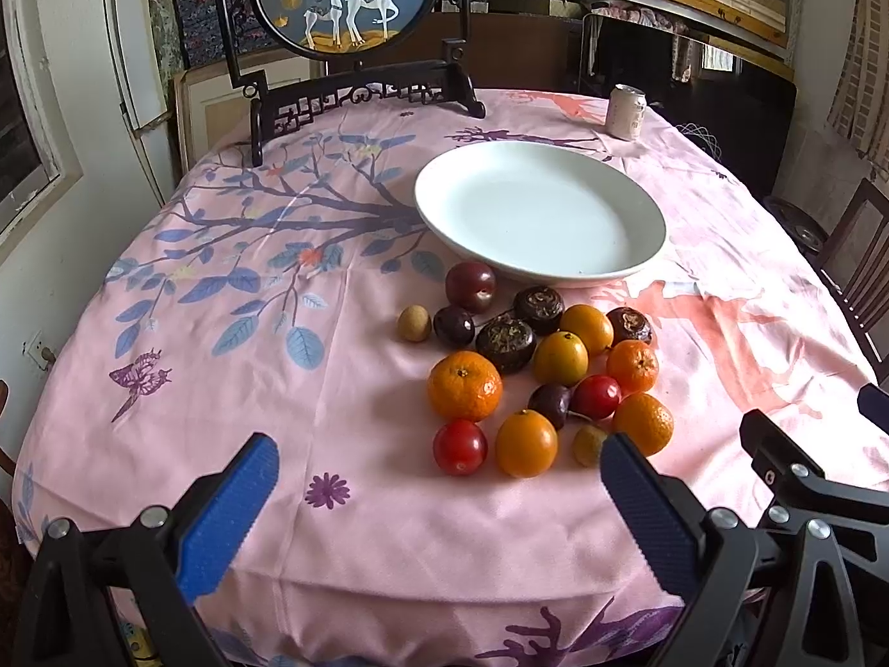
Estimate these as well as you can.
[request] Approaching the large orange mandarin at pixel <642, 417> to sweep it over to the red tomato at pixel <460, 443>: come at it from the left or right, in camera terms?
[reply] right
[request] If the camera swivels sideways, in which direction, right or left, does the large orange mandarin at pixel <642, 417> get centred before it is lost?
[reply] right
